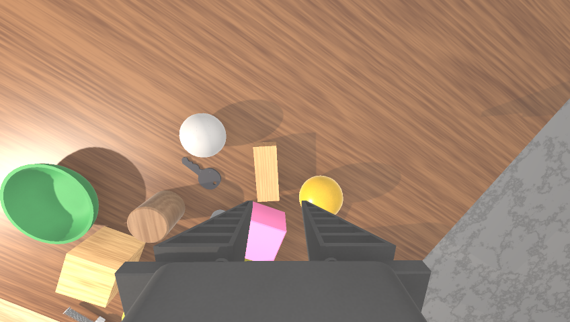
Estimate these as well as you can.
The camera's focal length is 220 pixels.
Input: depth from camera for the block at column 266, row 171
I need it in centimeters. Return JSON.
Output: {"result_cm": 21}
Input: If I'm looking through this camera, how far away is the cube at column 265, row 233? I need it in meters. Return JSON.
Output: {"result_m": 0.21}
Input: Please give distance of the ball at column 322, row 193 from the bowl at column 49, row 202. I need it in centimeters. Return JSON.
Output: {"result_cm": 28}
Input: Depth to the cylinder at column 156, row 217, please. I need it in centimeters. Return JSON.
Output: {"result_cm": 20}
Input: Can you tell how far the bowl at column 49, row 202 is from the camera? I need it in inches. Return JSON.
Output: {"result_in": 9}
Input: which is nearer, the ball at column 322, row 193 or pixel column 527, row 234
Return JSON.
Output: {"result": "ball at column 322, row 193"}
